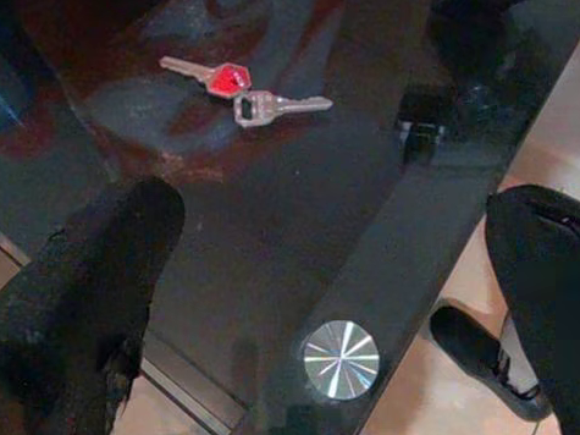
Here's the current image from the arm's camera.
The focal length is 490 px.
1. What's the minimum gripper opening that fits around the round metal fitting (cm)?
3.1 centimetres
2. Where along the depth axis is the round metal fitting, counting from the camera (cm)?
19.3 centimetres
